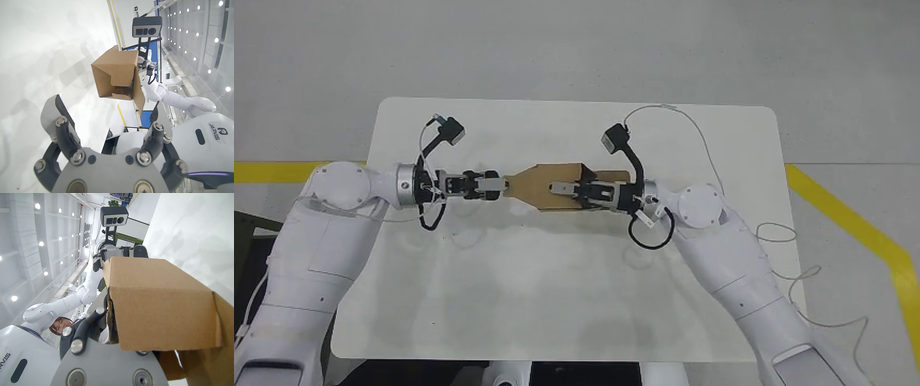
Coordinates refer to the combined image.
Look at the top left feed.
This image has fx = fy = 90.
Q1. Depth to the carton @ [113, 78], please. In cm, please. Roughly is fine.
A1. 16cm.

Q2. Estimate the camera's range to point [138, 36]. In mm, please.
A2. About 217mm from the camera.

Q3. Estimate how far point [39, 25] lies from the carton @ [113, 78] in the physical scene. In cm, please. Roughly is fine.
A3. It's about 20cm.

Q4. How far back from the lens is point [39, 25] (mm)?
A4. Approximately 167mm.

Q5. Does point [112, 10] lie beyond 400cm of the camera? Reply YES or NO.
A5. NO

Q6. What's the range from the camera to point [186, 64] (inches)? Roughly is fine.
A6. 190in or so.

